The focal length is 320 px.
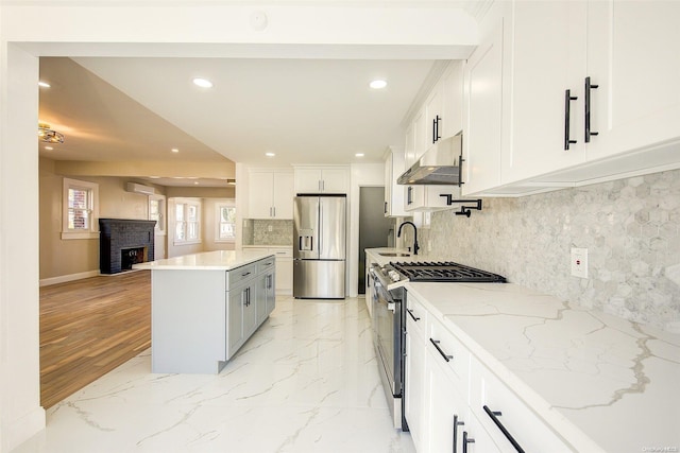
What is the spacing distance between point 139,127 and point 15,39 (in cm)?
255

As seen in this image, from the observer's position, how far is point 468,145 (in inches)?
67.9

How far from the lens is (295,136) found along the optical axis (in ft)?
12.9

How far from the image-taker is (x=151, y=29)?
1.68 metres

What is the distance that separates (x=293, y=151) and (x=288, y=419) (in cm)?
359

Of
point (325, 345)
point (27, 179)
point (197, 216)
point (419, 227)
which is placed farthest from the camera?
point (197, 216)

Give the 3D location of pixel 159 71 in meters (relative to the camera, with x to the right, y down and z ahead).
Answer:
(-1.29, -1.11, 2.26)

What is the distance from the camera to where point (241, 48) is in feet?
5.66

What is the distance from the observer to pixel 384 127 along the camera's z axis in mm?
3504

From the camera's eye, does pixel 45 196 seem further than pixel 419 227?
Yes

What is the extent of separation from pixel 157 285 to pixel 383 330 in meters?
1.92

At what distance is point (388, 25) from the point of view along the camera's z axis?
5.45 feet

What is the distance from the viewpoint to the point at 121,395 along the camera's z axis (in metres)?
2.33

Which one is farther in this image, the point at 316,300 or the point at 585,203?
the point at 316,300

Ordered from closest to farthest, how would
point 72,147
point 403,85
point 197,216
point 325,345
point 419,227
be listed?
point 403,85, point 325,345, point 419,227, point 72,147, point 197,216

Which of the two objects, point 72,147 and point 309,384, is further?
point 72,147

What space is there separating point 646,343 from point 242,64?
2470 mm

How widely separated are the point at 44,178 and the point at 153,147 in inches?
121

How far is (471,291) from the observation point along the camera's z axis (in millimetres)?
1577

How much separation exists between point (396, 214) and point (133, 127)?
365cm

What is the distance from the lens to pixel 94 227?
7504 millimetres

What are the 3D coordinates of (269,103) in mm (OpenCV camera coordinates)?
(-639, -1115, 2850)

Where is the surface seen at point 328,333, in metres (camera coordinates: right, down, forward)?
(-0.13, 1.25, 3.68)
